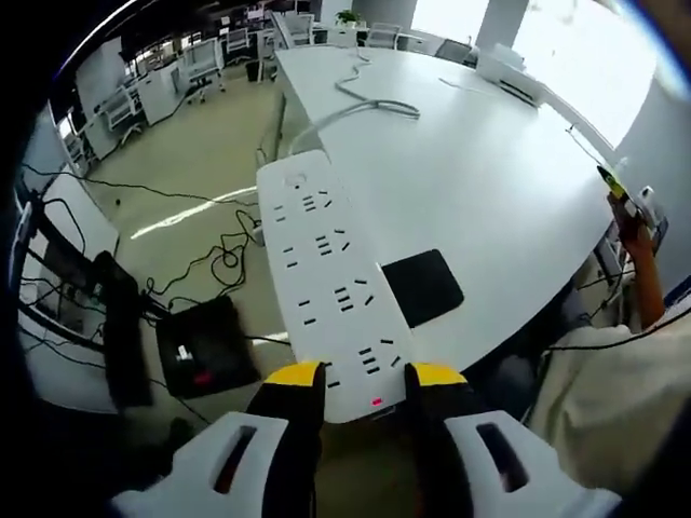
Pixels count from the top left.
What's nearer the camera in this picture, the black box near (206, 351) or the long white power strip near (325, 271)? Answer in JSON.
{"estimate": "long white power strip"}
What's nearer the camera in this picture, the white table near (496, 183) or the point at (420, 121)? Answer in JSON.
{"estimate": "white table near (496, 183)"}
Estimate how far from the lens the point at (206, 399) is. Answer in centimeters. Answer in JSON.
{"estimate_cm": 62.7}
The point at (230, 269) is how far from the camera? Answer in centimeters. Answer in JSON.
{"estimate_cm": 91.6}
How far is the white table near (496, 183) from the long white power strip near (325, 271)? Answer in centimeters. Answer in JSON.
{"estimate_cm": 24.9}
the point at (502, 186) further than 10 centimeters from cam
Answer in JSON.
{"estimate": true}
